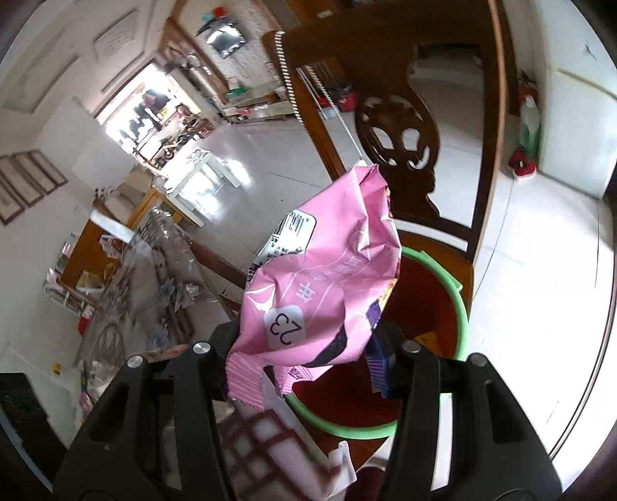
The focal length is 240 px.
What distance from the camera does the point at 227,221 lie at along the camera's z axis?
1852mm

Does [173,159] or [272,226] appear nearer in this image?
[272,226]

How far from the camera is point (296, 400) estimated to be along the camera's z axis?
0.23 m

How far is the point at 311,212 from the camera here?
108 millimetres

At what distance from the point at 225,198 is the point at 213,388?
2.21 metres

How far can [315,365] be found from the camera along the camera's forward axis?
8.5cm

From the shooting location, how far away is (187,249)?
0.45 meters

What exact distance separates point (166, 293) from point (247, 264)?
1.10m

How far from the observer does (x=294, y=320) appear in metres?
0.09

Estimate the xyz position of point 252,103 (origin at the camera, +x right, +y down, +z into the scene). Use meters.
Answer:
(-0.693, -1.765, 2.609)

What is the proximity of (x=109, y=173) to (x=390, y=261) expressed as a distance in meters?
4.03

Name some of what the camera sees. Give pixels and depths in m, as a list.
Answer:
- pink wrapper (324, 278): 0.095 m
- bin (461, 308): 0.202 m

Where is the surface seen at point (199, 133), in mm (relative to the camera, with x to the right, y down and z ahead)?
(-2275, -2274, 4271)

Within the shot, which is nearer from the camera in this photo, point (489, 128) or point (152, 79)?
point (489, 128)

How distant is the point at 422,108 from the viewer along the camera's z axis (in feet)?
0.97

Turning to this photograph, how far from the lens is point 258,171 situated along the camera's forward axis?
6.770 ft

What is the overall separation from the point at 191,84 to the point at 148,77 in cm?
107.3
